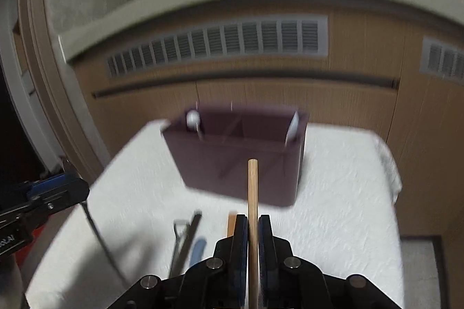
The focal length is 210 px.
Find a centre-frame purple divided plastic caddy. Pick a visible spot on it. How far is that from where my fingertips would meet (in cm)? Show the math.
Where the fingertips would meet: pixel (253, 224), depth ≈ 12.9 cm
Centre-frame purple divided plastic caddy: pixel (204, 161), depth ≈ 27.1 cm
Forward = object depth - fingertip depth = 27.1 - 12.9 = 14.2 cm
Right of the fingertips ≈ -6.2 cm
Down from the fingertips ≈ -4.2 cm
Distance = sqrt(forward^2 + right^2 + down^2) = sqrt(14.2^2 + (-6.2)^2 + (-4.2)^2) = 16.1 cm
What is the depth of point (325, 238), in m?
0.239
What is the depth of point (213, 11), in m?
0.334
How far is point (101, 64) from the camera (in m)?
0.467
